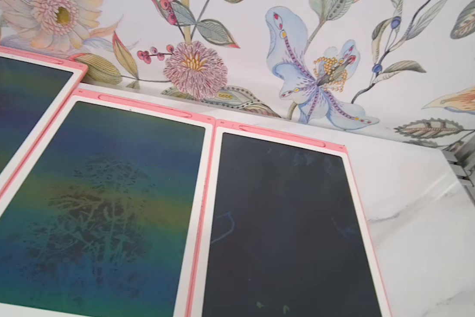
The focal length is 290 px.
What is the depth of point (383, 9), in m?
0.351
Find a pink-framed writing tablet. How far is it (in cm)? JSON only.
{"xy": [287, 310], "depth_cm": 26.0}
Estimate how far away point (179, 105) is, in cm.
41.3
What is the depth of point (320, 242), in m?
0.315
